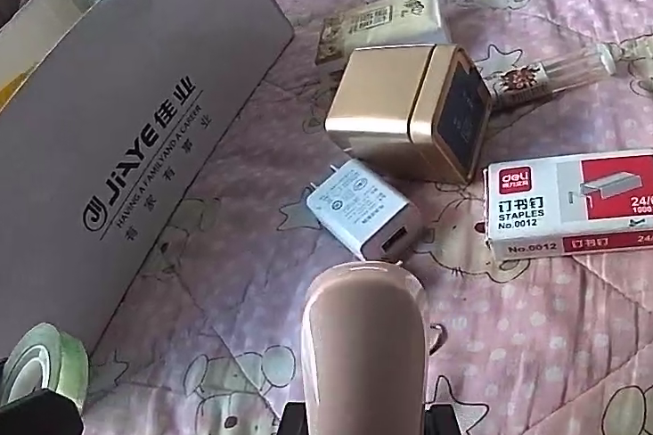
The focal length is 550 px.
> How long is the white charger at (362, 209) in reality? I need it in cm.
I'd guess 4.8 cm.
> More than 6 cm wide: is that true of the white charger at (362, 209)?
No.
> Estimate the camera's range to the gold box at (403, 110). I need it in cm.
I'd estimate 20.6 cm.
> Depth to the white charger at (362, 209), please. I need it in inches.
Looks like 8.7 in.
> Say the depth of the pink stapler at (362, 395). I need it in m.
Close to 0.098 m.
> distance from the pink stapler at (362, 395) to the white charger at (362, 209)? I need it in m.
Best guess: 0.133 m.
